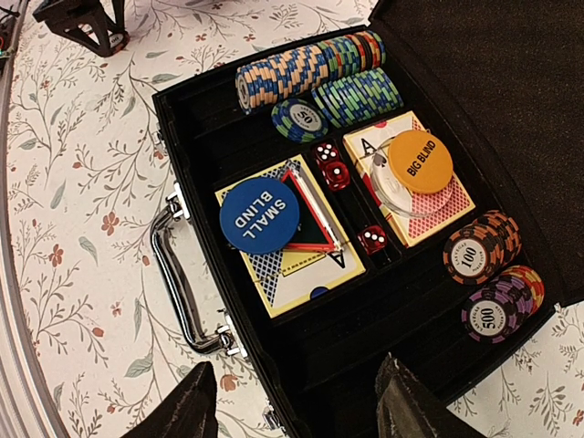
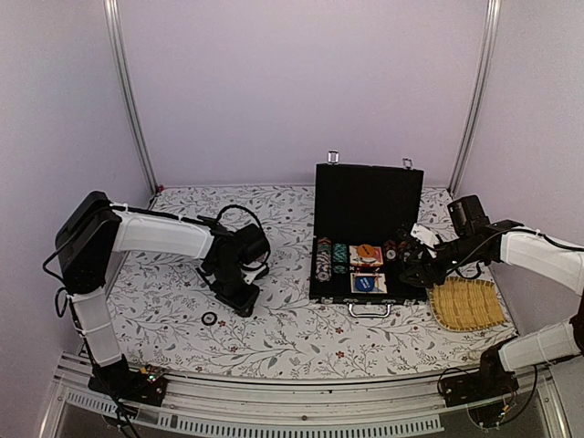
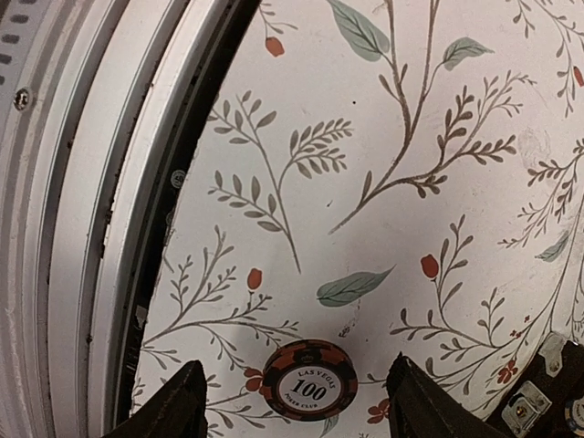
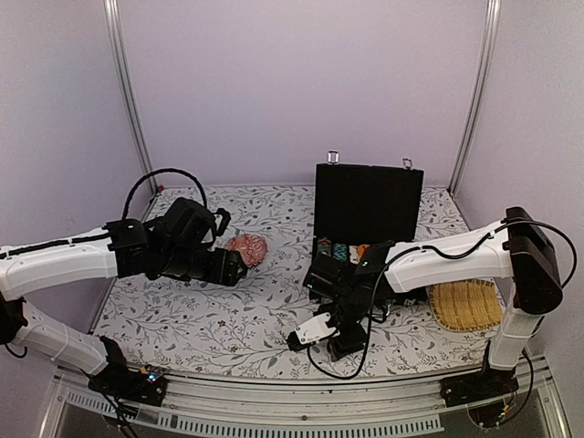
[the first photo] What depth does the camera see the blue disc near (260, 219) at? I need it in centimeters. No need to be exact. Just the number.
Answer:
18
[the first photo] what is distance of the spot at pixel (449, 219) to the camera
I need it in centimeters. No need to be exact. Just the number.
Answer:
20
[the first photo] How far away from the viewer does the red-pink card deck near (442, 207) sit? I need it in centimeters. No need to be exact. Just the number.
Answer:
20
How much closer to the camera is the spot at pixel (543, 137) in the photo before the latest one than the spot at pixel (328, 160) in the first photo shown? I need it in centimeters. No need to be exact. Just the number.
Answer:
10
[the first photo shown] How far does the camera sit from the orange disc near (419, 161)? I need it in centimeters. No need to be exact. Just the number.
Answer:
19
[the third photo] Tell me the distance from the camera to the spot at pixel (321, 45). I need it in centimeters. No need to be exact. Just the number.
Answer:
10
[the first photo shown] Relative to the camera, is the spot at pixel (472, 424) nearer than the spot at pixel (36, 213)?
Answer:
yes
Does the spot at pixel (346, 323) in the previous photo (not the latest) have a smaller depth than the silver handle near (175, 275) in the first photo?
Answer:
yes
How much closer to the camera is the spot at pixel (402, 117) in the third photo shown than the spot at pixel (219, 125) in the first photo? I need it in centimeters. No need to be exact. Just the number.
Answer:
13
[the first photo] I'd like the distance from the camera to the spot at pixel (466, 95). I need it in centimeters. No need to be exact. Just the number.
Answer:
20
